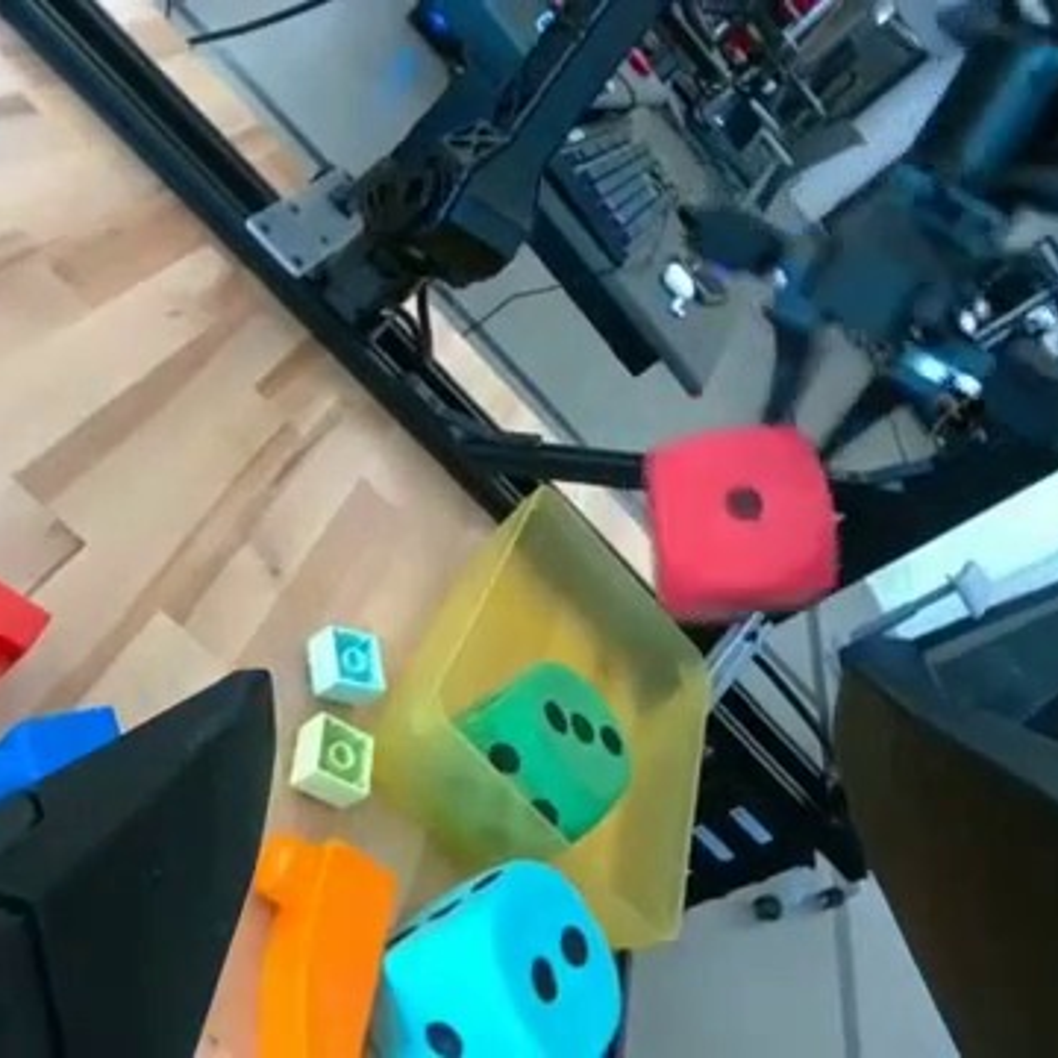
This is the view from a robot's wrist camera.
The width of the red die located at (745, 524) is 8.4cm.
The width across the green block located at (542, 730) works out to 8.3cm.
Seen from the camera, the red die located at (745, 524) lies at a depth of 44.1cm.
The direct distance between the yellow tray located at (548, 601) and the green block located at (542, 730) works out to 21.4cm.
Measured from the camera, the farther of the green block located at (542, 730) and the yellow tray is the yellow tray.
